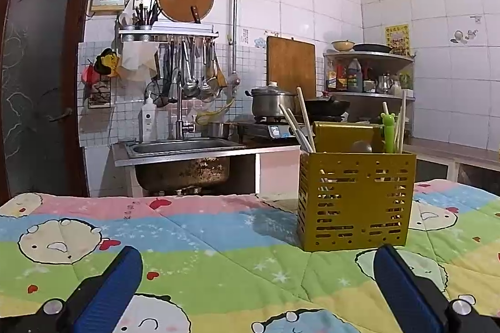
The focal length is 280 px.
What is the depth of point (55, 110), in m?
1.27
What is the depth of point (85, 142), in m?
1.38
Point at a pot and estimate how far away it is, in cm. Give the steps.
Position in the image: (268, 98)
Edges: (252, 107), (295, 94)
Apparent size = √((295 - 252)² + (107 - 94)²) = 45 px
Physical size ≈ 24.8 cm
Distance = focal length × physical size / apparent size = 280 × 24.8 / 45 = 154.3 cm
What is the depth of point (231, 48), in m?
1.69
